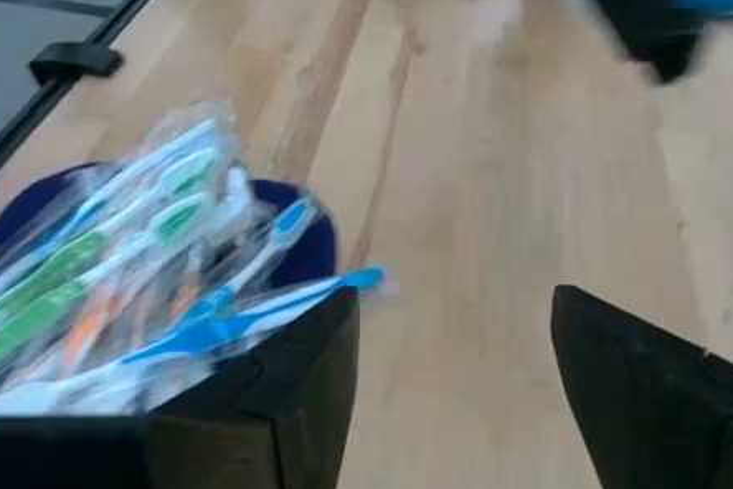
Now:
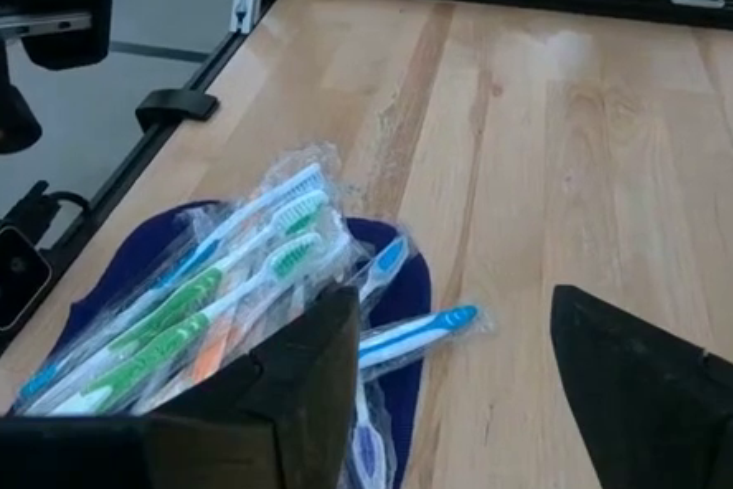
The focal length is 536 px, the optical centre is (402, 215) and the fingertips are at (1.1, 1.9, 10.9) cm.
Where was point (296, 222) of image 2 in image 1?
[185, 181]
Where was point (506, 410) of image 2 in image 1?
[406, 372]
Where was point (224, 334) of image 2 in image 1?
[106, 300]
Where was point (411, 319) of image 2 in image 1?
[313, 282]
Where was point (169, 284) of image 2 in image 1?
[46, 249]
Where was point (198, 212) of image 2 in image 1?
[89, 173]
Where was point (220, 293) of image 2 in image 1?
[101, 257]
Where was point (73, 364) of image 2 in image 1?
out of view
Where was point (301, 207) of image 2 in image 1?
[190, 165]
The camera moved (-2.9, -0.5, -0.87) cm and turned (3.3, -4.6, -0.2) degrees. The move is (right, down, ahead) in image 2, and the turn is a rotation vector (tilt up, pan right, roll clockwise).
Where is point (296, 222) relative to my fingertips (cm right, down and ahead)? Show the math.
In image 1: (185, 181)
Lens distortion: small
With the camera's turn undone = (185, 181) rotated by (-3.3, 4.6, 0.2) degrees = (234, 212)
Shift in x = 234 - 296 = -62 px
Pixels from centre = 234 - 402 = -168 px
Depth = (focal length * move right - pixels from centre * move ahead) / shift = (536 * (-2.9) - (-168) * (-0.87)) / (-62) = (-1554.4 - 146.16) / (-62) = -1700.56 / (-62) = 27.4 cm
Right of the camera = (x - centre x) * depth / focal length = (296 - 402) * 27.4 / 536 = -5.4 cm
Down from the camera = (y - centre y) * depth / focal length = (222 - 215) * 27.4 / 536 = 0.4 cm
Offset = (right, down, depth) - fingertips = (-5.4, 0.4, 27.4) - (1.1, 1.9, 10.9) = (-6.5, -1.5, 16.5) cm
Between the fingers? no
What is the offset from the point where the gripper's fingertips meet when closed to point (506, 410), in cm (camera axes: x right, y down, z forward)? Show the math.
In image 1: (406, 372)
Lens distortion: small
With the camera's turn undone = (406, 372) rotated by (-3.3, 4.6, 0.2) degrees = (449, 407)
Shift in x = 449 - 506 = -57 px
Pixels from centre = 449 - 402 = 47 px
Depth = (focal length * move right - pixels from centre * move ahead) / shift = (536 * (-2.9) - 47 * (-0.87)) / (-57) = (-1554.4 - (-40.89)) / (-57) = -1513.51 / (-57) = 26.6 cm
Right of the camera = (x - centre x) * depth / focal length = (506 - 402) * 26.6 / 536 = 5.2 cm
Down from the camera = (y - centre y) * depth / focal length = (410 - 215) * 26.6 / 536 = 9.7 cm
Offset = (right, down, depth) - fingertips = (5.2, 9.7, 26.6) - (1.1, 1.9, 10.9) = (4.1, 7.8, 15.7) cm
Between the fingers? no
